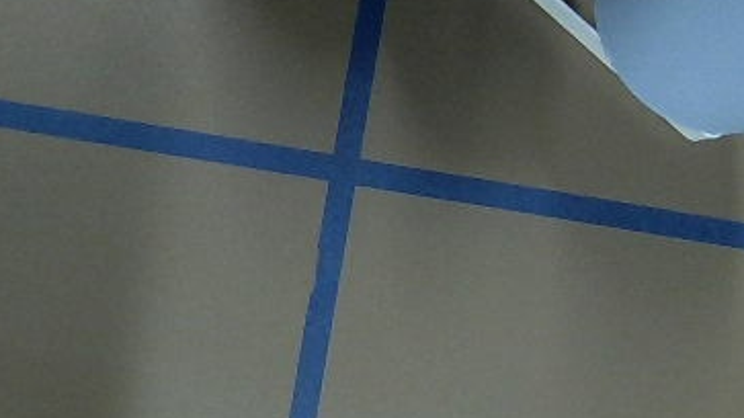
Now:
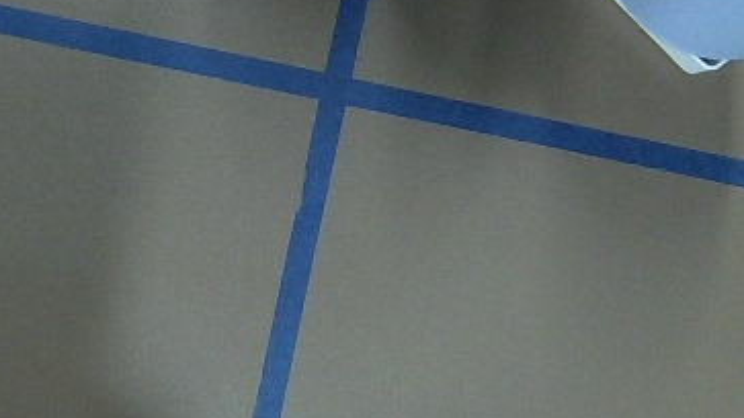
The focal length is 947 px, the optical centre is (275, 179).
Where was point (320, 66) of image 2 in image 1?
[329, 148]
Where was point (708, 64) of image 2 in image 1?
[711, 134]
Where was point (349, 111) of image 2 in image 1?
[359, 191]
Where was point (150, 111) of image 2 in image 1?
[163, 199]
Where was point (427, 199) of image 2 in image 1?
[439, 275]
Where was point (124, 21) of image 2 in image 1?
[134, 112]
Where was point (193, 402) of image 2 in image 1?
out of view
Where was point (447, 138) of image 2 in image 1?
[456, 213]
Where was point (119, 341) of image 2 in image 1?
out of view
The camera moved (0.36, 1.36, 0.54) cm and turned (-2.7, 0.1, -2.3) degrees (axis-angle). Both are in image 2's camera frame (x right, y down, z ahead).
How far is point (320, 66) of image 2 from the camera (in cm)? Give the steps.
In image 1: (329, 148)
Lens distortion: small
Without the rotation = (329, 148) rotated by (2.7, -0.1, 2.3) degrees = (330, 105)
Parallax in y = 105 − 66 = 39 px
Pixels from centre = 105 − 179 = -74 px
Depth = (focal length × move down − pixels from centre × move ahead) ÷ parallax = (947 × 1.36 − (-74) × 0.54) ÷ 39 = (1287.92 − (-39.96)) ÷ 39 = 1327.88 ÷ 39 = 34.0 cm
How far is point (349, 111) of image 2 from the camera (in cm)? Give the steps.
In image 1: (359, 191)
Lens distortion: small
Without the rotation = (359, 191) rotated by (2.7, -0.1, 2.3) degrees = (358, 150)
Parallax in y = 150 − 111 = 39 px
Pixels from centre = 150 − 179 = -29 px
Depth = (focal length × move down − pixels from centre × move ahead) ÷ parallax = (947 × 1.36 − (-29) × 0.54) ÷ 39 = (1287.92 − (-15.66)) ÷ 39 = 1303.58 ÷ 39 = 33.4 cm
